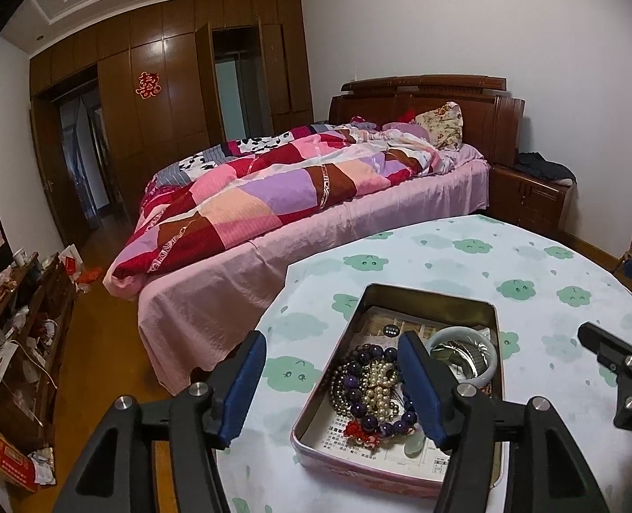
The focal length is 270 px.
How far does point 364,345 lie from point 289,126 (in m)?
3.560

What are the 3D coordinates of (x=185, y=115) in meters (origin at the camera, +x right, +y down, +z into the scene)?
(-1.532, -1.639, 2.598)

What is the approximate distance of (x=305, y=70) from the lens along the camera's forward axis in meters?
3.101

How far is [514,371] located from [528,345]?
4.7 cm

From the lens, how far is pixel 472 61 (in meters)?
1.417

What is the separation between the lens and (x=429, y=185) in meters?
1.212

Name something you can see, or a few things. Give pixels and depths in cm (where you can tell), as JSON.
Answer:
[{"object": "pearl strand", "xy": [379, 385]}, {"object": "cluttered low cabinet", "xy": [14, 337]}, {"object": "pink tin box", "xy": [482, 310], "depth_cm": 25.6}, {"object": "pale jade bangle", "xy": [489, 365]}, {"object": "round table", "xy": [549, 270], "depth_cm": 32.5}, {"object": "red knot charm", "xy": [363, 436], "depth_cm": 17.6}]

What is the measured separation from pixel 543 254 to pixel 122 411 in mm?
558

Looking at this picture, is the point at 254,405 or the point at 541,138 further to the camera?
the point at 541,138

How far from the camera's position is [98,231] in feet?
9.797

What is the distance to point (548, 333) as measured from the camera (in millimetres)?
238

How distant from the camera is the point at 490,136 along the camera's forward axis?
1416mm

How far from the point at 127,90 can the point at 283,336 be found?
10.865 feet

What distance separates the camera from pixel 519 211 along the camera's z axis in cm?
132.2

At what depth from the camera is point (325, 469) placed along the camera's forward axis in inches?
5.99

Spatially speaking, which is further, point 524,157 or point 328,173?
point 524,157

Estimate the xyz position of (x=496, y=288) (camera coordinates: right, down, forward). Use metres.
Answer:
(0.257, 0.044, 0.326)

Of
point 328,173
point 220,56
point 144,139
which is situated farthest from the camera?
point 220,56
